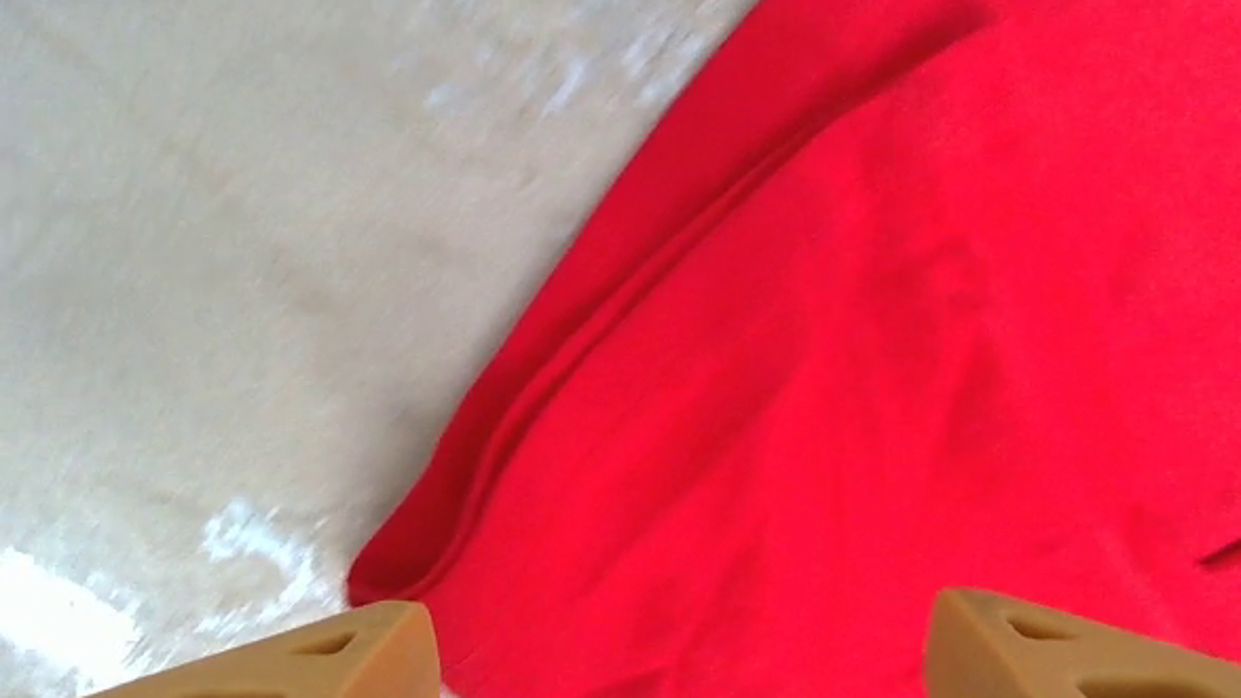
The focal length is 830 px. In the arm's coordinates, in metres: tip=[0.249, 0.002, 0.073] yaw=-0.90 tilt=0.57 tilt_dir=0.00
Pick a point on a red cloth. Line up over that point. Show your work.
Red cloth: pixel (960, 292)
Going straight down, the gripper lands at: (560, 521)
Error right in the picture ≈ 0.083 m
Error up in the picture ≈ 0.042 m
Picture right, in the arm's axes = (cos(yaw), sin(yaw)) = (cos(-0.90), sin(-0.90)) = (0.622, -0.783)
Picture up, in the arm's axes = (-sin(yaw), cos(yaw)) = (0.783, 0.622)
Move = error right · picture right + error up · picture up = 0.083 · (0.622, -0.783) + 0.042 · (0.783, 0.622) = (0.085, -0.039) m
Goal = tip + move = (0.249, 0.002) + (0.085, -0.039) = (0.334, -0.037) m
Distance to move = √(0.085² + (-0.039)²) = 0.094 m
Lined up before the move (within 0.02 m)? 0.094 ≥ 0.02, so no
